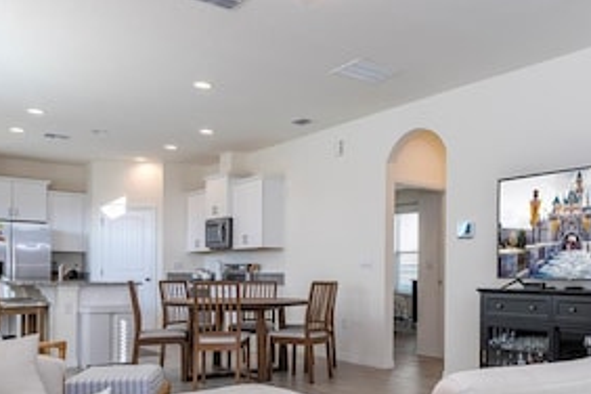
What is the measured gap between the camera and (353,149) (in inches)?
275

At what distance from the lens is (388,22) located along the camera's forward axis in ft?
13.9

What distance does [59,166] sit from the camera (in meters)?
10.7

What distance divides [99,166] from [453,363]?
263 inches

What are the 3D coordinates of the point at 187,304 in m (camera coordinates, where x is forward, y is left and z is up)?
(5.65, 0.91, -0.98)

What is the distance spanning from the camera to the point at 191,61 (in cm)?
533

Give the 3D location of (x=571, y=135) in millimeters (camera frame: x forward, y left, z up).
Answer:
(4469, -2128, 490)

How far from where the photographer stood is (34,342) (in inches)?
127

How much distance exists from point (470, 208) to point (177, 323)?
3.39 meters

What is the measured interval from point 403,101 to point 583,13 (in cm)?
246

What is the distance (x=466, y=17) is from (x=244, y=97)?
2745 millimetres

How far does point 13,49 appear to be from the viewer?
5315 mm

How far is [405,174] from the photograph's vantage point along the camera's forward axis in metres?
6.97

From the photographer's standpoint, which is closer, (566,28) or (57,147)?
(566,28)

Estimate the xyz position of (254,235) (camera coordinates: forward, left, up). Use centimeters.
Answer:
(818, 46, -53)

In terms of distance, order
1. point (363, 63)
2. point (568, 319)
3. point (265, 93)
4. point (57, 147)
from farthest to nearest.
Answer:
point (57, 147)
point (265, 93)
point (363, 63)
point (568, 319)

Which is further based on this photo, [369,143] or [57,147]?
[57,147]

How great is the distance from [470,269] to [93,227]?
659 cm

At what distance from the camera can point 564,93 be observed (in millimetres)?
4577

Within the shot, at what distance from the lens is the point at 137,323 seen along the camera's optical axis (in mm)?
5911

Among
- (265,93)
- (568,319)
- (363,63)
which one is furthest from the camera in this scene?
(265,93)

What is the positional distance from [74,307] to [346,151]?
3.48 m

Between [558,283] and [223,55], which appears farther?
[223,55]
